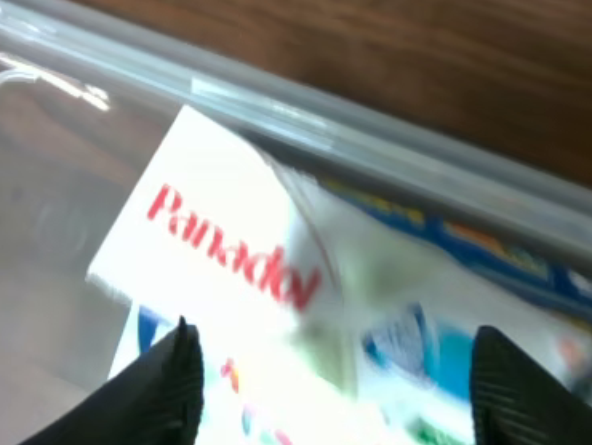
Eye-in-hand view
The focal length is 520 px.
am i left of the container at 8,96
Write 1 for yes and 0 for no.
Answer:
0
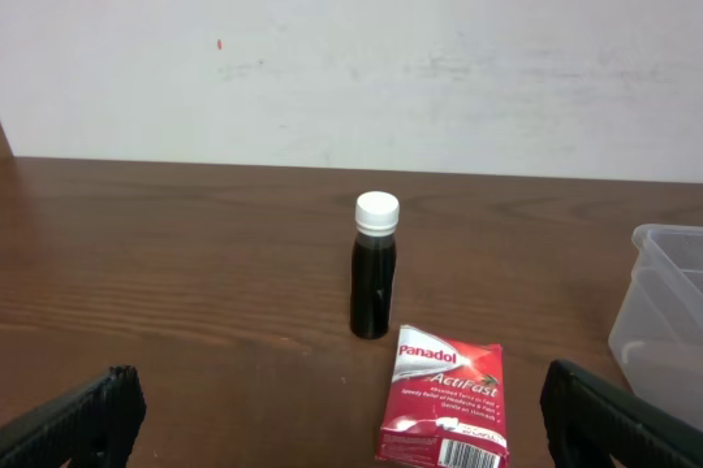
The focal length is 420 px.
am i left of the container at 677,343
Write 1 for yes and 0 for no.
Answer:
1
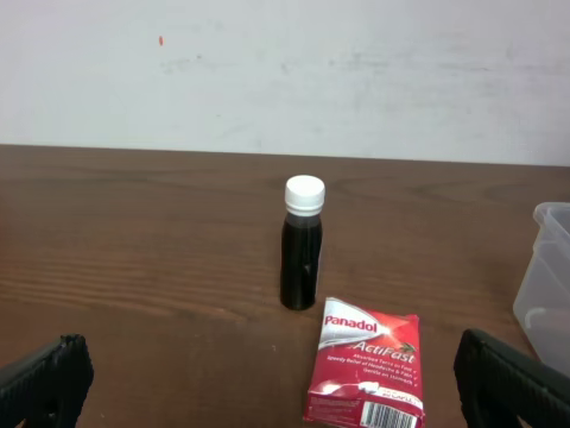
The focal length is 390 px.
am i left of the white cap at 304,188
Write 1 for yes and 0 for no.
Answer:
1
